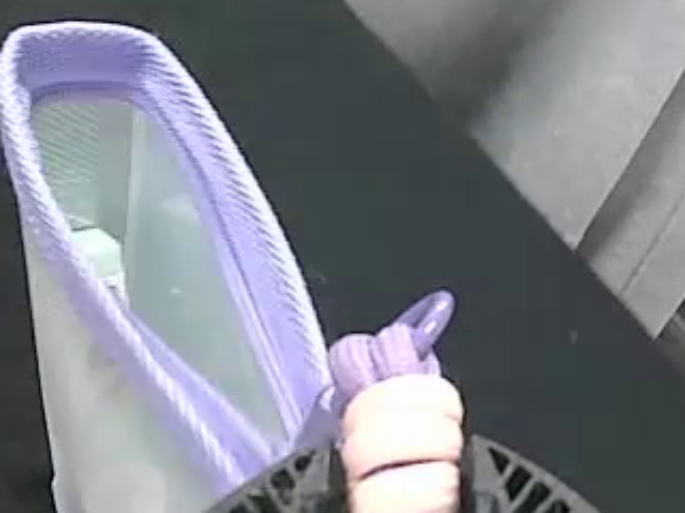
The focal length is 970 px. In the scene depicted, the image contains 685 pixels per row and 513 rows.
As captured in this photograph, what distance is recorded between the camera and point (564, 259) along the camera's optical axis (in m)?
0.477

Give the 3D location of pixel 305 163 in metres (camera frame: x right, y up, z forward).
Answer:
(-0.017, 0.043, 0.454)

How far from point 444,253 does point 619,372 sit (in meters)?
0.103

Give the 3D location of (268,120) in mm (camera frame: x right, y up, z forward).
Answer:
(-33, 62, 459)

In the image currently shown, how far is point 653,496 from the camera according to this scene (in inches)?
16.86

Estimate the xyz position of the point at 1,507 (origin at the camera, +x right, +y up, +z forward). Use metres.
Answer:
(-0.116, -0.086, 0.347)

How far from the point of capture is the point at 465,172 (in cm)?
48.4

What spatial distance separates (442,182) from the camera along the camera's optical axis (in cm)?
47.6

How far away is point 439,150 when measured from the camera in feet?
1.590

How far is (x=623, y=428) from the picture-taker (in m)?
0.440

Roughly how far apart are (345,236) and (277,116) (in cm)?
6.6

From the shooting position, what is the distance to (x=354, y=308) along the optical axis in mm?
426

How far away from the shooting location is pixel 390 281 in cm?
43.9

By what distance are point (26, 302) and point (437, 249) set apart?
179 mm

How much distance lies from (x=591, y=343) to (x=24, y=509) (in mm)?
258

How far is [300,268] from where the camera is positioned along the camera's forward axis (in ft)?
1.405
